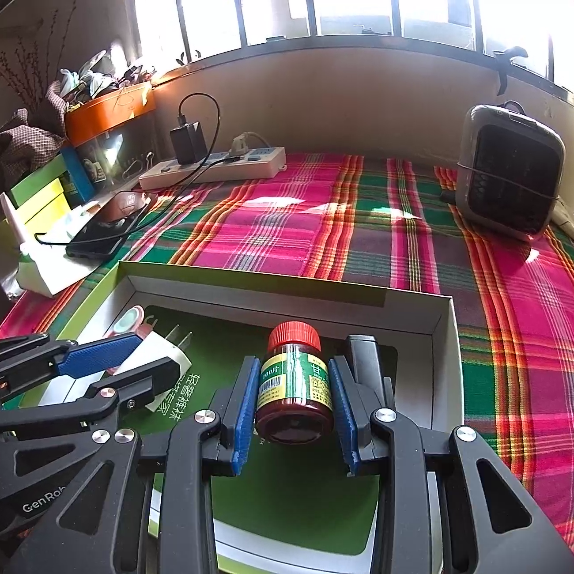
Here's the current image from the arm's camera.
Operator: How far off is the small heater near <497, 176> from whoever took this picture? Tell me briefly.
Robot: 186 mm, roughly.
Operator: I need the width of the red-capped bottle. Answer in a sentence.
Robot: I'd say 27 mm.
